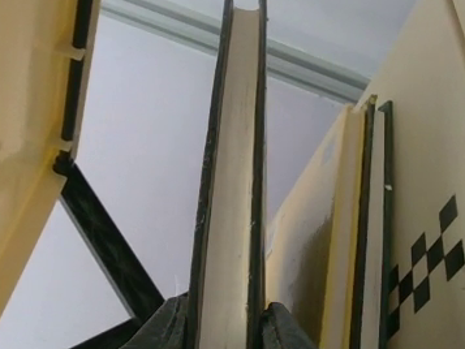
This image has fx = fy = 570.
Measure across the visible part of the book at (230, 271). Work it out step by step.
Physical size ≈ 1.8 cm
Endpoints: (192, 271), (264, 272)
Size in the image = sqrt((264 - 192)^2 + (272 - 271)^2) = 72 px
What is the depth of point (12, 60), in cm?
26.8
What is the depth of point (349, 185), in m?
0.29
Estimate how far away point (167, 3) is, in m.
0.63
